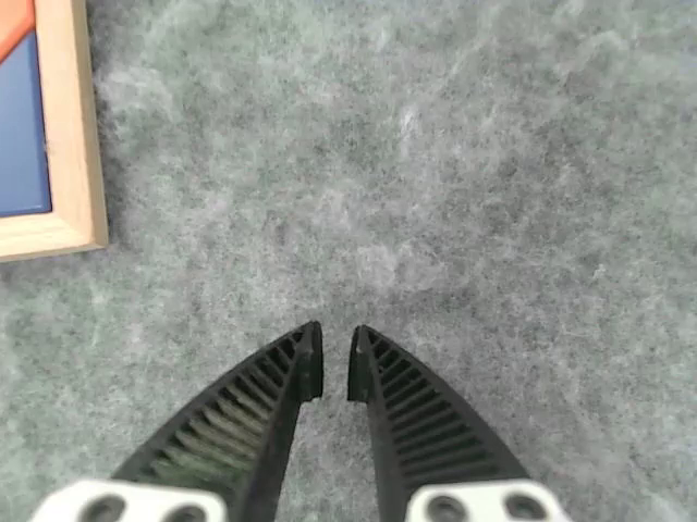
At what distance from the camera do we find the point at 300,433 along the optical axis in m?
0.13

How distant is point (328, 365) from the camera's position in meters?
0.14

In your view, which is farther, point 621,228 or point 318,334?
point 621,228

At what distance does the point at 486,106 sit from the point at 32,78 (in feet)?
0.41

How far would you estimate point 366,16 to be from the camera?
0.15 meters

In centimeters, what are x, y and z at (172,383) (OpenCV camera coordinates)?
(-5.0, 3.3, 13.3)

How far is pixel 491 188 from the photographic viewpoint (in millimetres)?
145

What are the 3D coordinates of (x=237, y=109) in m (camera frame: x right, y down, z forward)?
(-0.035, -0.044, 0.142)

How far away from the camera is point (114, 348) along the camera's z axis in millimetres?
133

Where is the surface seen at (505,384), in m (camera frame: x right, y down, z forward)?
(0.042, 0.035, 0.140)

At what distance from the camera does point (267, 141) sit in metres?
0.14

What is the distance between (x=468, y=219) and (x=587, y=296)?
1.63 inches

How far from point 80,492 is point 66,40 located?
4.53 inches

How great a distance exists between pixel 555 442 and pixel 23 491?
5.67 inches

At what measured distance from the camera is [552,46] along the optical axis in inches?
5.93

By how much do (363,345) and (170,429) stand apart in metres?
0.05

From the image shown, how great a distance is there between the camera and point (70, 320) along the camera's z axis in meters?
0.13

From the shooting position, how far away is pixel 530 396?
14.0 cm

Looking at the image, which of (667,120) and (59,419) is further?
(667,120)

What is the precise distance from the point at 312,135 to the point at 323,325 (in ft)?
0.18
